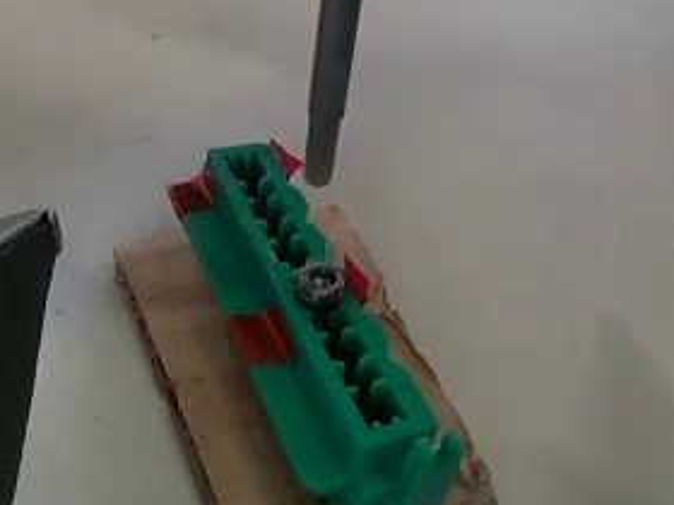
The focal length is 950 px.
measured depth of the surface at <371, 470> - 9.0 centimetres
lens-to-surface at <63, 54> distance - 15.1 centimetres
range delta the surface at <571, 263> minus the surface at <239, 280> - 2.2 centimetres
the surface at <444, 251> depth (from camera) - 12.7 centimetres
